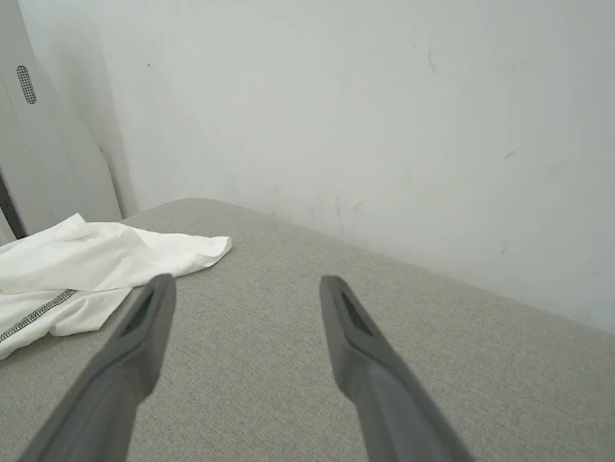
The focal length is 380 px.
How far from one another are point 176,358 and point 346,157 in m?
0.44

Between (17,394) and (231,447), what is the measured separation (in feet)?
0.67

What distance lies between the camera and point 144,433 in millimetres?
264

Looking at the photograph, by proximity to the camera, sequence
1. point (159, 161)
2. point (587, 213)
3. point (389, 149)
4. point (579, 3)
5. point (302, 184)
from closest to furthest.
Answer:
point (579, 3)
point (587, 213)
point (389, 149)
point (302, 184)
point (159, 161)

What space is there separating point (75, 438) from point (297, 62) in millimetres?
649

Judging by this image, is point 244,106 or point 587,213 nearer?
point 587,213

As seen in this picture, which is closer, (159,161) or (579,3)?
(579,3)

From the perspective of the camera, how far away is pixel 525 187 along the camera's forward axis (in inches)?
20.60

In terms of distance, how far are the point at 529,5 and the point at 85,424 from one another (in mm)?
551

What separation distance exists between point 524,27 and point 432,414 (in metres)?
0.51

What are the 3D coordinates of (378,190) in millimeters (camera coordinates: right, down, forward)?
(113, -65, 643)

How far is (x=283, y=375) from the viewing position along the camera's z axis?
1.022ft

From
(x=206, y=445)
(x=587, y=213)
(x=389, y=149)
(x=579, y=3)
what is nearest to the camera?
(x=206, y=445)

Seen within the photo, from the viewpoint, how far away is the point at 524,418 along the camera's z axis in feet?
0.98

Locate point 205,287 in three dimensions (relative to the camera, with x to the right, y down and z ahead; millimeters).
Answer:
(-115, 65, 412)

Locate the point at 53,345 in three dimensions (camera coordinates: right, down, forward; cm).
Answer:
(-24.9, 11.3, 33.3)

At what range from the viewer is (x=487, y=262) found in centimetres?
59.0

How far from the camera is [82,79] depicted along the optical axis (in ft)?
3.37

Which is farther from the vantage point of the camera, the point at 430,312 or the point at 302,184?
the point at 302,184

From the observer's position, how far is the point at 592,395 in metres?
0.33

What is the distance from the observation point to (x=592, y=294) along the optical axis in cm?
53.0

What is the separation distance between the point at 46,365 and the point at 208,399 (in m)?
0.17

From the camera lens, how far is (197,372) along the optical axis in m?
0.31
